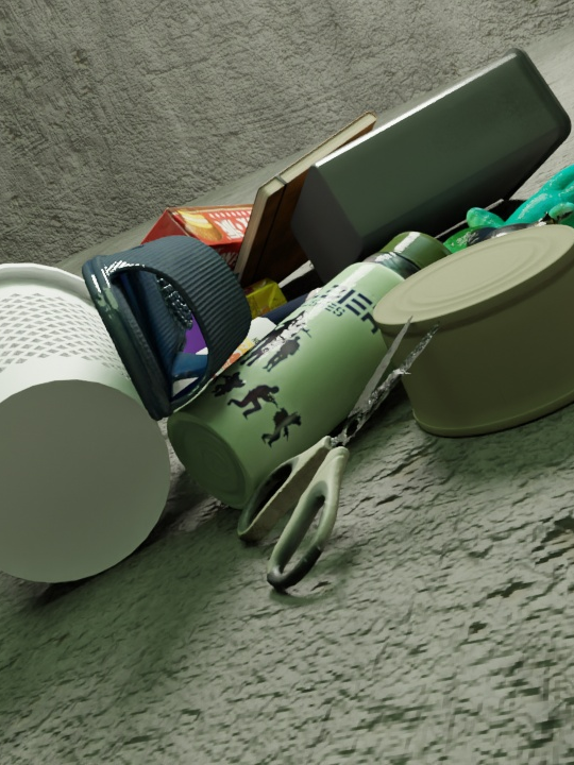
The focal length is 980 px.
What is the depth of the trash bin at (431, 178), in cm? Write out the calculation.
Edges: (298, 244), (556, 97)
True size across the view ≈ 28.4 cm
Size in pixels = √((556 − 298)² + (244 − 97)²) = 297 px
Depth = focal length × true size / size in pixels = 980 × 28.4 / 297 = 93.7 cm
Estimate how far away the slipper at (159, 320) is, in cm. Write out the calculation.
Edges: (94, 256), (170, 415)
True size across the view ≈ 11.5 cm
Size in pixels = √((170 − 94)² + (415 − 256)²) = 176 px
Depth = focal length × true size / size in pixels = 980 × 11.5 / 176 = 64.0 cm
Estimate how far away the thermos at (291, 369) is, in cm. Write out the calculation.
Edges: (190, 479), (447, 251)
True size across the view ≈ 22.6 cm
Size in pixels = √((447 − 190)² + (479 − 251)²) = 344 px
Depth = focal length × true size / size in pixels = 980 × 22.6 / 344 = 64.4 cm
